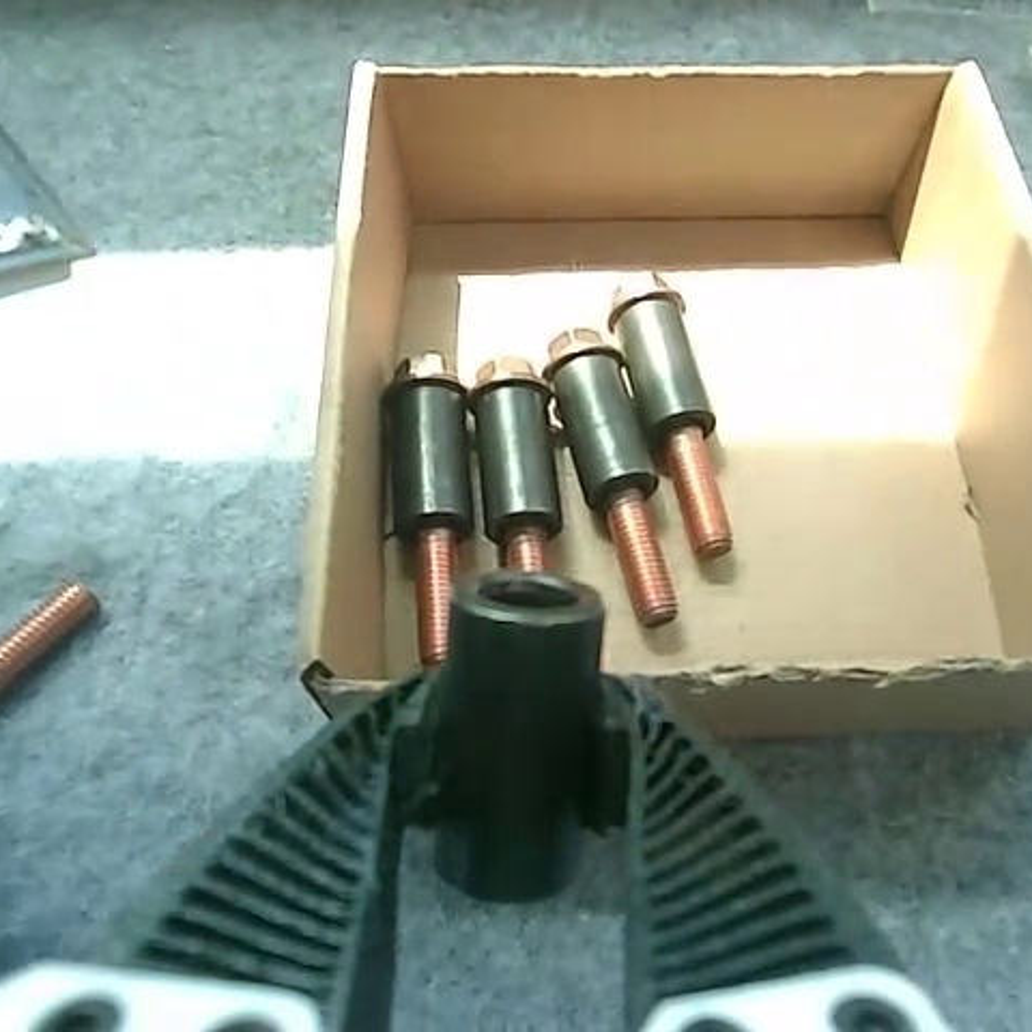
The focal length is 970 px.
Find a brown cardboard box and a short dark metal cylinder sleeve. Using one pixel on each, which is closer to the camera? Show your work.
Brown cardboard box: pixel (942, 564), depth ≈ 22.7 cm
Short dark metal cylinder sleeve: pixel (512, 714), depth ≈ 11.7 cm
Comparison: 11.7 < 22.7
Closer to the camera: short dark metal cylinder sleeve
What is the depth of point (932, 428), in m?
0.25
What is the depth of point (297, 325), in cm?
25.8
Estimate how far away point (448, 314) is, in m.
0.26
